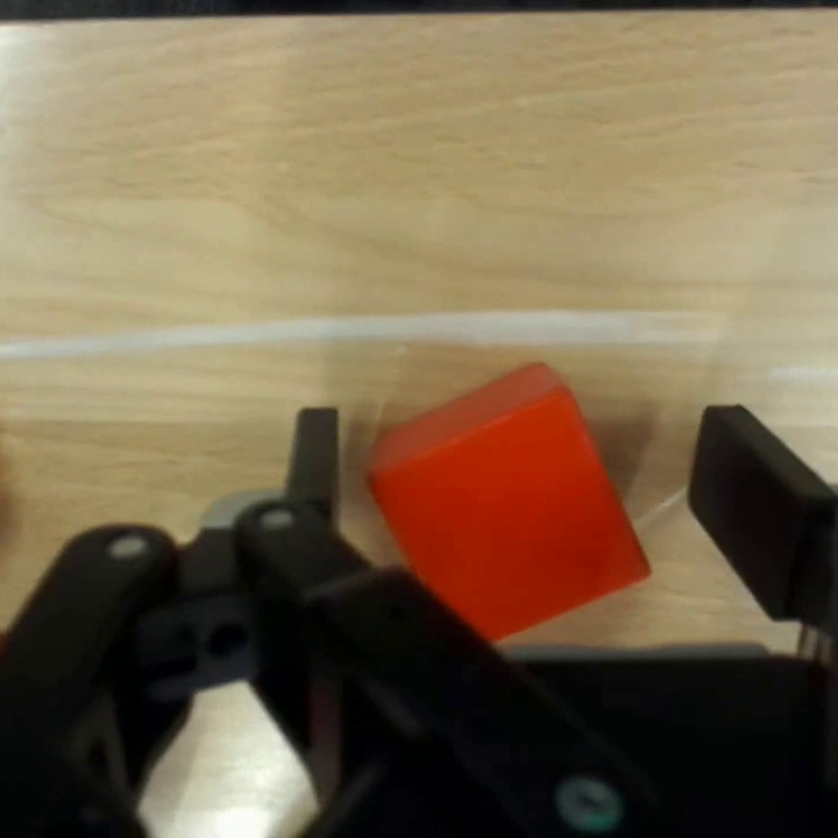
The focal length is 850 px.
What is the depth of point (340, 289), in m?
0.168
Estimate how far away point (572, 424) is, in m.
0.142
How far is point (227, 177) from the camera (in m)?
0.166
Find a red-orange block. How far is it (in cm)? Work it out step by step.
Location: (509, 511)
Endpoints: (405, 557), (603, 463)
Span in pixels = √((603 − 405)² + (557 − 463)²) = 219 px
True span ≈ 3.7 cm
Depth = focal length × true span ÷ span in pixels = 850 × 3.7 ÷ 219 = 14.4 cm
